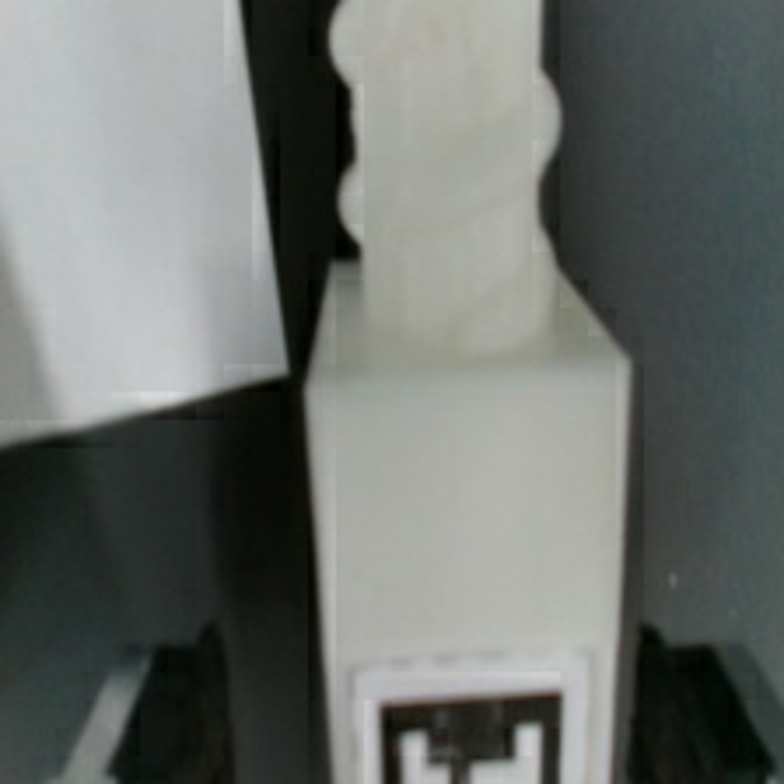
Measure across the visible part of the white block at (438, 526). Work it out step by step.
Physical size ~ 3.1 cm
Opposite edges: (316, 526), (621, 526)
Size in pixels = 621 - 316 = 305 px
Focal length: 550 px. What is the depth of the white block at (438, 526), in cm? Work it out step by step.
Depth = focal length * physical size / size in pixels = 550 * 3.1 / 305 = 5.6 cm
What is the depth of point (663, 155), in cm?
8.0
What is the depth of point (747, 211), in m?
0.082
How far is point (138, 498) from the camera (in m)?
0.088
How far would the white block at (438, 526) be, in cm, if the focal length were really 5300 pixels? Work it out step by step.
Depth = focal length * physical size / size in pixels = 5300 * 3.1 / 305 = 53.9 cm
